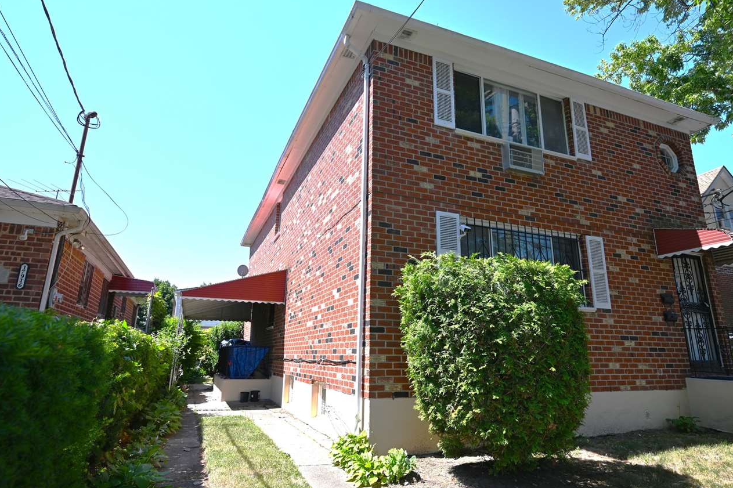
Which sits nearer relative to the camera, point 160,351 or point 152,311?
point 160,351

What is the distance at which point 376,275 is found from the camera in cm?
636

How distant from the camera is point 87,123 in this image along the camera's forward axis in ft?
51.2

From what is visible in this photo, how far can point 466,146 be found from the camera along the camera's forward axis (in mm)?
7509

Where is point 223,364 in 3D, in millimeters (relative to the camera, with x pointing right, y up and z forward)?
(-3994, -3369, 12921)

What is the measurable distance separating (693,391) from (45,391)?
9774mm

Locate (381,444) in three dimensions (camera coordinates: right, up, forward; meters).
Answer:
(0.21, -2.61, 5.91)

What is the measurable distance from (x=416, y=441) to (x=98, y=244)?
8.85 m

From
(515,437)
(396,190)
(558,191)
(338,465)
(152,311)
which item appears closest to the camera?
(515,437)

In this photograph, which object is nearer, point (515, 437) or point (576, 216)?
point (515, 437)

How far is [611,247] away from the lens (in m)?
8.27

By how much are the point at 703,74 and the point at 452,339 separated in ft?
43.8

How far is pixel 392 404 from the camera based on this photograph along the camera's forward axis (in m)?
6.05

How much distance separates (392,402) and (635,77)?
14478mm

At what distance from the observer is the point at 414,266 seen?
6.08m

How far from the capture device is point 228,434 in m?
7.55

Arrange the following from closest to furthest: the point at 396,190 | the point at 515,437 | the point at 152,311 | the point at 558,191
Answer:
the point at 515,437 → the point at 396,190 → the point at 558,191 → the point at 152,311

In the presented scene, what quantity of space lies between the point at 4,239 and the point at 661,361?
475 inches

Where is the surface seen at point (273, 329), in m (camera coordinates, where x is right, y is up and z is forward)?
(-2.51, -2.35, 12.53)

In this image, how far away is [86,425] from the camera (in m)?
2.73

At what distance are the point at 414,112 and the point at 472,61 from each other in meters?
1.70

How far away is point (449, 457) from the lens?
5.35 meters

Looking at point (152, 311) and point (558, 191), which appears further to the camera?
point (152, 311)
